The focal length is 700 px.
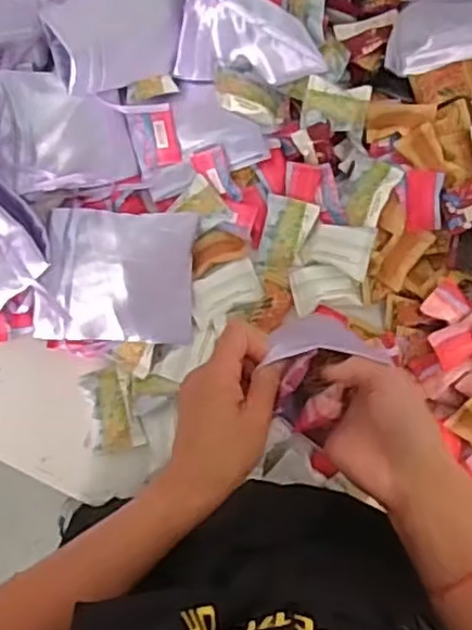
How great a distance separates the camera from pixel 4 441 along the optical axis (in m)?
0.68

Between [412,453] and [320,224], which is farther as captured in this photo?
[320,224]

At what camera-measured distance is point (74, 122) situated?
2.194 feet

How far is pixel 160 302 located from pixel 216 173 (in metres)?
0.14

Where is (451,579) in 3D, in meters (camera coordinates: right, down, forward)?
(0.123, 0.150, 0.410)

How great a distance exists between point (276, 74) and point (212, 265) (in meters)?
0.20

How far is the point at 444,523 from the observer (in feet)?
1.38

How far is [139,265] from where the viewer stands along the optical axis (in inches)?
26.05

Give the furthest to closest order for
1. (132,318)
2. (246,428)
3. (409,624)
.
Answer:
1. (132,318)
2. (246,428)
3. (409,624)

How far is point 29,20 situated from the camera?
68.5 cm

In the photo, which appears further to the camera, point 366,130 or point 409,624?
point 366,130

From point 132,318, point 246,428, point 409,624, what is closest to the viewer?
point 409,624

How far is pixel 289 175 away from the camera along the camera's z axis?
2.241ft

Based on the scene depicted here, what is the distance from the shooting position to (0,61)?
0.69 metres

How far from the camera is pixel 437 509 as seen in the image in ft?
1.39

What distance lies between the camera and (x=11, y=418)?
27.01 inches

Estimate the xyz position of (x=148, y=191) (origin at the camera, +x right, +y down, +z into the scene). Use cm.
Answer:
(-8.7, -12.2, 69.3)

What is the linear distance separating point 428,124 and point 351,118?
7.4 cm

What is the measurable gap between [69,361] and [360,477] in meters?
0.33

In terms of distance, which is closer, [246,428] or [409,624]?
[409,624]

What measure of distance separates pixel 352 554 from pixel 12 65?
551mm

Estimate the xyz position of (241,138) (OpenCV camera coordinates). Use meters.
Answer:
(0.005, -0.171, 0.672)

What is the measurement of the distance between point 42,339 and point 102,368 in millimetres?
63
